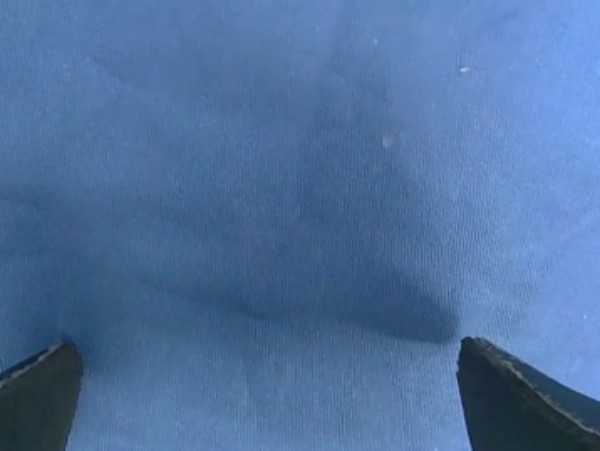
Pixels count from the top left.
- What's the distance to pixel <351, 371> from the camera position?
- approximately 16.1 centimeters
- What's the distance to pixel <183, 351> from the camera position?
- approximately 15.1 centimeters
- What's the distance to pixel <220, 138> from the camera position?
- approximately 13.3 centimeters
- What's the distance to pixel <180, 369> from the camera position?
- approximately 15.4 centimeters
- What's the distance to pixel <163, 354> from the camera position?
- approximately 15.1 centimeters
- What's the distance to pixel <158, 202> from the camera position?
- approximately 13.6 centimeters
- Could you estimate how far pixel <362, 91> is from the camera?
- approximately 13.5 centimeters
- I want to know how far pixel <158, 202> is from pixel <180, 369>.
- approximately 4.3 centimeters
